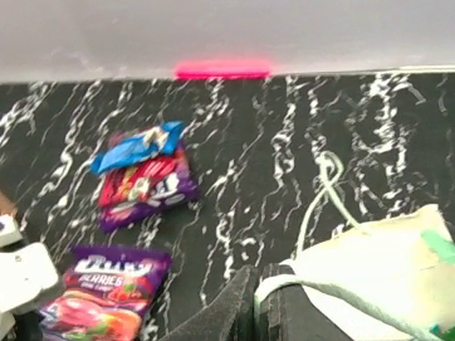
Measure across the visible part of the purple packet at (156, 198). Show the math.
Actual size ≈ 13.4 cm
Opposite edges: (107, 231), (192, 175)
Size in pixels = √((192 − 107)² + (231 − 175)²) = 102 px
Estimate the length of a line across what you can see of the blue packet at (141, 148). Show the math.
Actual size ≈ 12.0 cm
Opposite edges: (90, 167), (180, 134)
Size in pixels = √((180 − 90)² + (167 − 134)²) = 96 px
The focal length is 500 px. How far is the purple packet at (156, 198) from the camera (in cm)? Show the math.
Depth = focal length × actual size / size in pixels = 500 × 13.4 / 102 = 65.7 cm
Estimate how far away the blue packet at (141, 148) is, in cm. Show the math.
Depth = focal length × actual size / size in pixels = 500 × 12.0 / 96 = 62.5 cm
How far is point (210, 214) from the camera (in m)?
0.63
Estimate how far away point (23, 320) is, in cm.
38.8
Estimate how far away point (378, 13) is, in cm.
69.2
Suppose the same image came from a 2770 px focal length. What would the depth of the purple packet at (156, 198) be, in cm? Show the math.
Depth = focal length × actual size / size in pixels = 2770 × 13.4 / 102 = 363.9 cm
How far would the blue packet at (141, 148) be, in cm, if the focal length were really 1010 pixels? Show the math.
Depth = focal length × actual size / size in pixels = 1010 × 12.0 / 96 = 126.2 cm
